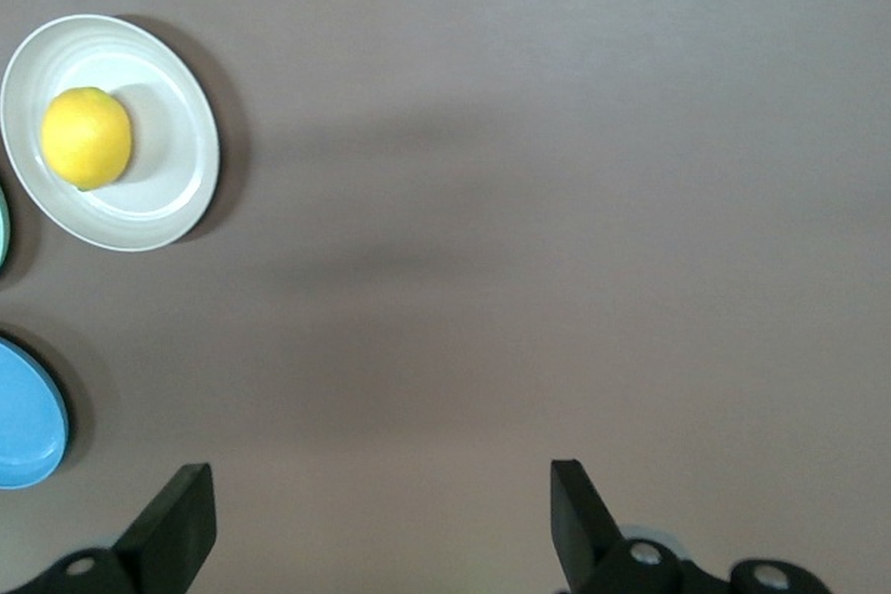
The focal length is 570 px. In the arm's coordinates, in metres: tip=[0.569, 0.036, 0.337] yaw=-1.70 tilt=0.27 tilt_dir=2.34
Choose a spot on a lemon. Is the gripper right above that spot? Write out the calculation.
Lemon: pixel (84, 129)
Spot straight below the gripper: (471, 206)
Gap right in the image: about -0.295 m
Gap up in the image: about 0.070 m
Image right, in the arm's axes = (cos(yaw), sin(yaw)) = (cos(-1.70), sin(-1.70)) = (-0.129, -0.992)
Image up, in the arm's axes = (-sin(yaw), cos(yaw)) = (0.992, -0.129)
Move = gap right * image right + gap up * image up = -0.295 * (-0.129, -0.992) + 0.070 * (0.992, -0.129) = (0.107, 0.284) m
Target = tip + move = (0.569, 0.036) + (0.107, 0.284) = (0.676, 0.320) m
Length of the move = sqrt(0.107^2 + 0.284^2) = 0.303 m
Lined up (within 0.02 m)? 0.303 >= 0.02, so no
